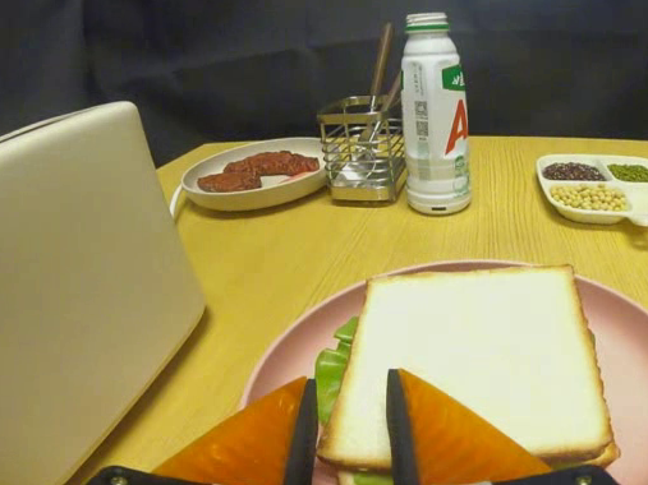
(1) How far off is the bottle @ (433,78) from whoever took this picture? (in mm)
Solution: It's roughly 335 mm from the lens.
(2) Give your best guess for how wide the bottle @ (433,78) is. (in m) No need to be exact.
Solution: Around 0.06 m across.
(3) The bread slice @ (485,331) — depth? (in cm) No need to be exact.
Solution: About 18 cm from the camera.
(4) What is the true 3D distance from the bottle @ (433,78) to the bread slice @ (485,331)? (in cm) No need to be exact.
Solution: Close to 25 cm.
